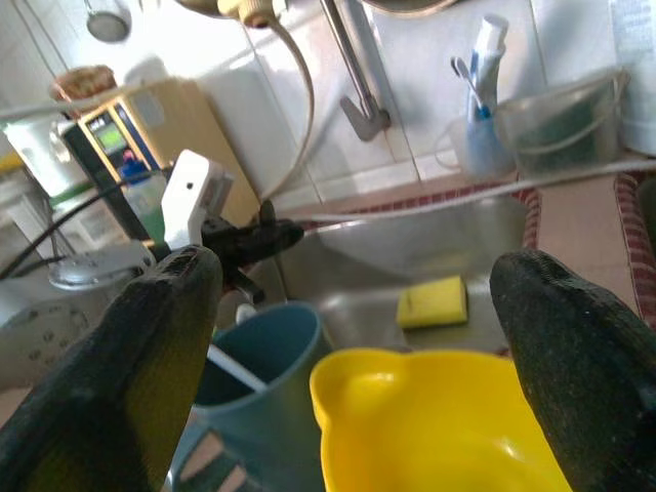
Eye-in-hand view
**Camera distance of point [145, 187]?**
About 56 cm.

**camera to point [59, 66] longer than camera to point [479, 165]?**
Yes.

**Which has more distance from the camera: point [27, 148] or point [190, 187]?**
Point [27, 148].

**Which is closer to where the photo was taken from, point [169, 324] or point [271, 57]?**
Point [169, 324].

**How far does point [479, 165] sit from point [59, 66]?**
About 88 cm.

